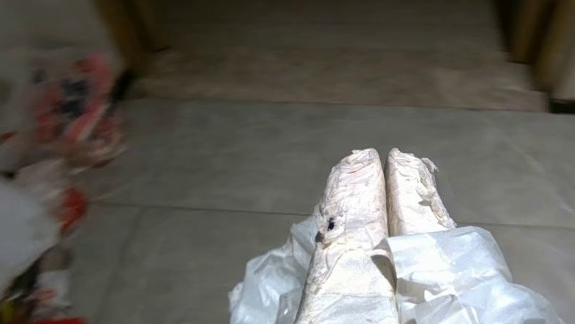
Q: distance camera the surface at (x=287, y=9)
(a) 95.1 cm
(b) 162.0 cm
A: b
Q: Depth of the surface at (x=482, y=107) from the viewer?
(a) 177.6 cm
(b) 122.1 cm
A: b
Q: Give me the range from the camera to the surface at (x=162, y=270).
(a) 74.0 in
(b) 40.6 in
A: b
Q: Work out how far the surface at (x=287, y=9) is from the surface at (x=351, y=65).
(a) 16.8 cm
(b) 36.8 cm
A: b
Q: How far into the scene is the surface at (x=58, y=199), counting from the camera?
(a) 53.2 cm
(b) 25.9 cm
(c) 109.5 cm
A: c
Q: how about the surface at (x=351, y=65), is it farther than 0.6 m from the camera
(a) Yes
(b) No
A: a
